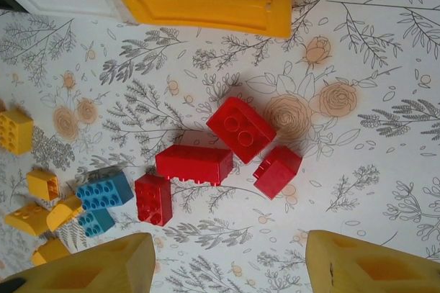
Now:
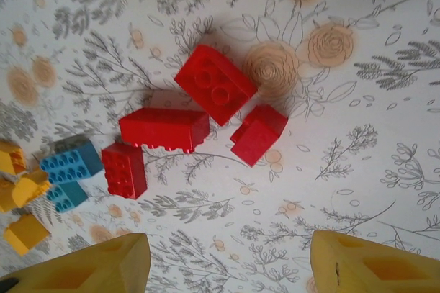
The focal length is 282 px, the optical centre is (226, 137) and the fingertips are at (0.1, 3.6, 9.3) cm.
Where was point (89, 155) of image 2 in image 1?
[121, 184]
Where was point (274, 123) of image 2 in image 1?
[291, 162]
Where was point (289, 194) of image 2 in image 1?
[303, 224]
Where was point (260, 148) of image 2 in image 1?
[279, 183]
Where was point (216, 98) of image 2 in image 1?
[242, 140]
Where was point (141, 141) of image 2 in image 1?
[173, 174]
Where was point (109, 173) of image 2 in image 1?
[141, 201]
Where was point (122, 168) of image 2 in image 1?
[153, 198]
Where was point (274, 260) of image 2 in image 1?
[288, 285]
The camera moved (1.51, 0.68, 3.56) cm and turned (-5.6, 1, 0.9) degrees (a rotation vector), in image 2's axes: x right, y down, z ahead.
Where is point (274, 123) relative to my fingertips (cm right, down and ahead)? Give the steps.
In image 1: (291, 162)
Lens distortion: small
With the camera's turn undone = (291, 162) rotated by (5.6, -1, -0.9) degrees = (286, 133)
Disparity in x = 286 - 274 = 12 px
Pixels from centre = 286 - 226 = 60 px
Depth = (focal length * move right - pixels from centre * move ahead) / disparity = (282 * 1.51 - 60 * 3.56) / 12 = (425.82 - 213.6) / 12 = 212.22 / 12 = 17.7 cm
Right of the camera = (x - centre x) * depth / focal length = (274 - 226) * 17.7 / 282 = 3.0 cm
Down from the camera = (y - centre y) * depth / focal length = (123 - 137) * 17.7 / 282 = -0.9 cm
From the fingertips = (right, down, depth) - fingertips = (3.0, -0.9, 17.7) - (0.1, 3.6, 9.3) = (2.9, -4.5, 8.4) cm
Between the fingers? no
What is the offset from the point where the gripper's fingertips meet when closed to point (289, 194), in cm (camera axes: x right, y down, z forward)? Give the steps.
In image 1: (303, 224)
Lens distortion: small
With the camera's turn undone = (303, 224) rotated by (5.6, -1, -0.9) degrees = (297, 193)
Disparity in x = 297 - 289 = 8 px, too small to triangulate
Depth by eye ≈ 22.5 cm
Right of the camera = (x - centre x) * depth / focal length = (289 - 226) * 22.5 / 282 = 5.0 cm
Down from the camera = (y - centre y) * depth / focal length = (194 - 137) * 22.5 / 282 = 4.5 cm
From the fingertips = (right, down, depth) - fingertips = (5.0, 4.5, 22.5) - (0.1, 3.6, 9.3) = (4.9, 0.9, 13.2) cm
Between the fingers? no
